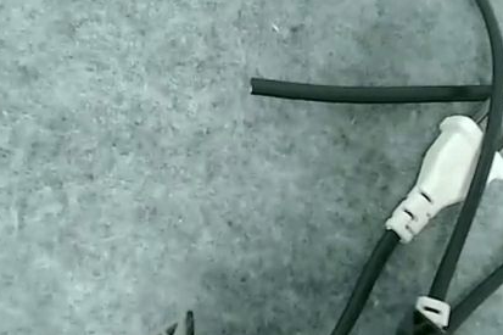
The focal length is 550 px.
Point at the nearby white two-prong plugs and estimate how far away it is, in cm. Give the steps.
Location: (445, 163)
Opposite edges: (408, 241), (475, 121)
Apparent size = sqrt((475 - 408)^2 + (241 - 121)^2) = 137 px
Physical size ≈ 3.5 cm
Depth = focal length * physical size / apparent size = 550 * 3.5 / 137 = 14.1 cm
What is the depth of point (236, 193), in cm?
14.0
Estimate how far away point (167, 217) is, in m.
0.137
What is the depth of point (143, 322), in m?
0.134
